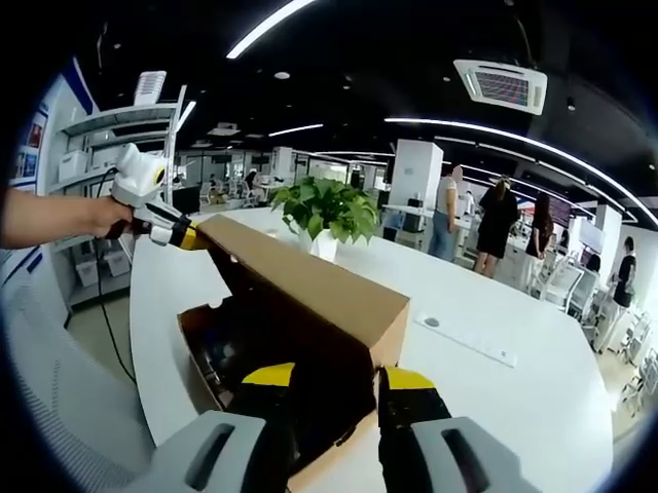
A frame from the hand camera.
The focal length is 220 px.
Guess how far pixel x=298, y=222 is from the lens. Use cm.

71.3 centimeters

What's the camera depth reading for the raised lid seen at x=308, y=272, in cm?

14.9 centimeters

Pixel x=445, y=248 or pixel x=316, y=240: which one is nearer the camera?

Pixel x=316, y=240

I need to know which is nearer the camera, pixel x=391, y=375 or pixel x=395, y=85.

Pixel x=391, y=375

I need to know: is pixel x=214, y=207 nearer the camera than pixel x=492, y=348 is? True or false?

False

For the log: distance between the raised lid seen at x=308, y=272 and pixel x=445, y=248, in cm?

280.5 centimeters

